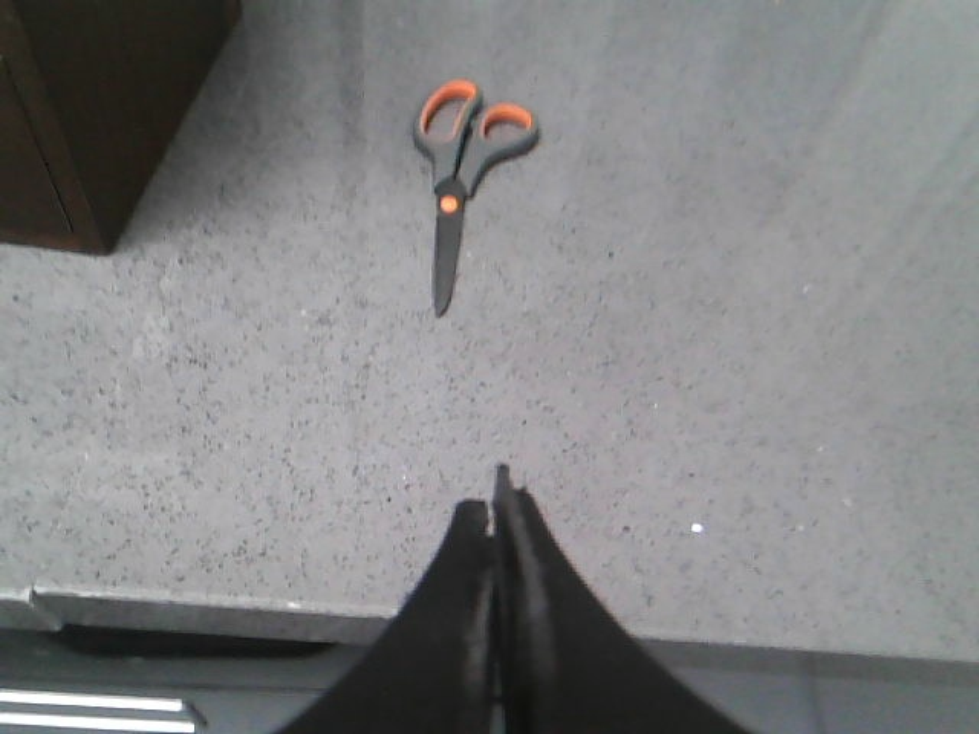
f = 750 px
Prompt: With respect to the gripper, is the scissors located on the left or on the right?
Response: left

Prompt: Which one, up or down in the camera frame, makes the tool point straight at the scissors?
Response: up

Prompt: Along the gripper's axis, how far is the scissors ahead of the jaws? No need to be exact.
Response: about 38 centimeters

